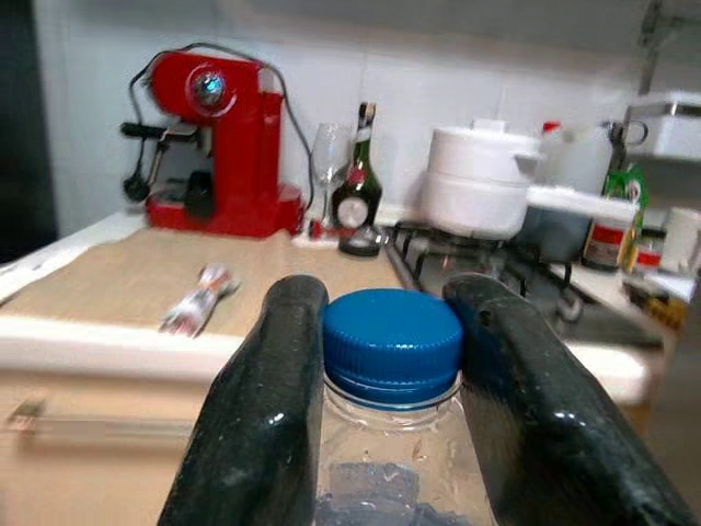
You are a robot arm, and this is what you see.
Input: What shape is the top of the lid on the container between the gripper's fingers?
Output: Round and flat.
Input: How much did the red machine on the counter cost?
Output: The photo can't show what the red machine cost.
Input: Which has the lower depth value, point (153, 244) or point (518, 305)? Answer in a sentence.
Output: Point (518, 305) is in front.
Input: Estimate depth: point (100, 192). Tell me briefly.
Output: 91.4 cm.
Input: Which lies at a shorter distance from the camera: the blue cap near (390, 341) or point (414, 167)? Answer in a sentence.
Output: Pretty sure it's the blue cap near (390, 341).
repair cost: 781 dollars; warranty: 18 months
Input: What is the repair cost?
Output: The repair cost is 781 dollars.
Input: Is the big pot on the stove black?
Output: No, the big pot on the stove is white.
